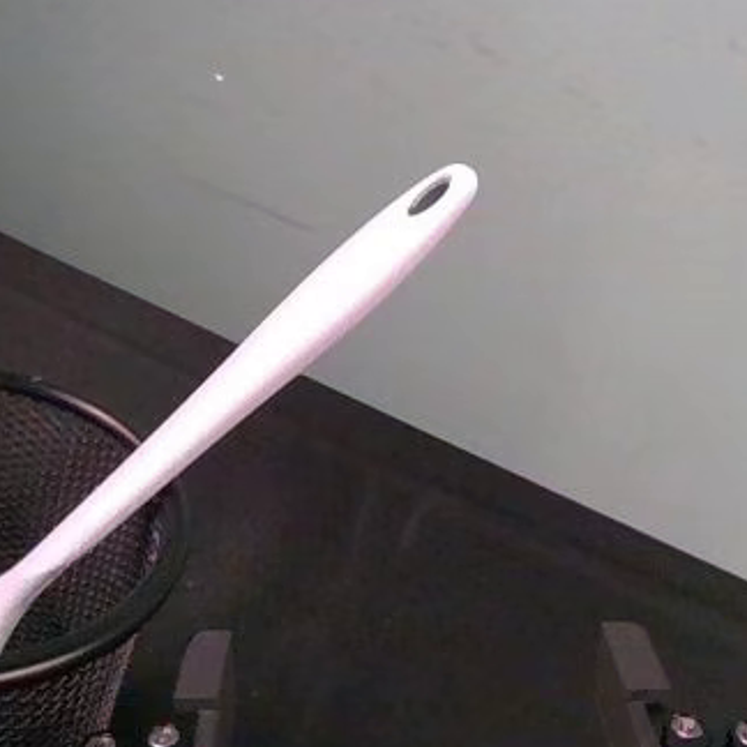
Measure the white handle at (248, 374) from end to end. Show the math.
True size: about 12.8 cm
Edge pixels: (24, 581), (471, 171)
Apparent size = sqrt((471 - 24)^2 + (581 - 171)^2) = 607 px
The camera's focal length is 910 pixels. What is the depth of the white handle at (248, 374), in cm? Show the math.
Distance from the camera = focal length * true size / apparent size = 910 * 12.8 / 607 = 19.2 cm
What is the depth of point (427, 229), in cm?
18.2
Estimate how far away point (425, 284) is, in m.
0.750
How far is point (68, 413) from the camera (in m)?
0.206
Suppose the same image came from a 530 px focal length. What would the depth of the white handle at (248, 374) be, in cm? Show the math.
Distance from the camera = focal length * true size / apparent size = 530 * 12.8 / 607 = 11.2 cm
